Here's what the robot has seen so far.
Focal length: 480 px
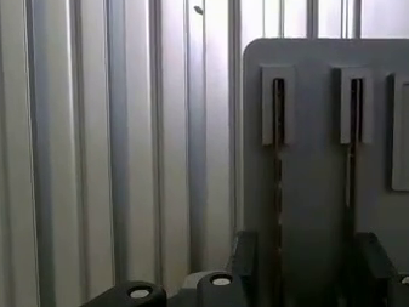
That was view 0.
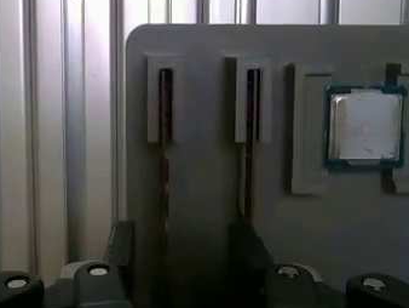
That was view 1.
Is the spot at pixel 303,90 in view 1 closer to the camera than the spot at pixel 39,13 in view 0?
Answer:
yes
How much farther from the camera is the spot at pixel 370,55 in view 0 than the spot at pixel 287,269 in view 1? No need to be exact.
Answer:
10 centimetres
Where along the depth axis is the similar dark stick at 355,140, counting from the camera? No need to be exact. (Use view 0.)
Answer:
22 centimetres
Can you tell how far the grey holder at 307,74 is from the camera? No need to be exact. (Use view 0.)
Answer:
23 centimetres
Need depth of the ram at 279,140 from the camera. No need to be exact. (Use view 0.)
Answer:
22 centimetres
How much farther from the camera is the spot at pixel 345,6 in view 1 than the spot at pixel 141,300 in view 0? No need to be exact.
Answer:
12 centimetres
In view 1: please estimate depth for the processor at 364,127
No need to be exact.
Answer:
22 centimetres
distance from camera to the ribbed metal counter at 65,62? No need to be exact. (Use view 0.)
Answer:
25 centimetres
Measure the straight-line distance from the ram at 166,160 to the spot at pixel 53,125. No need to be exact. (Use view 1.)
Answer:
6 centimetres
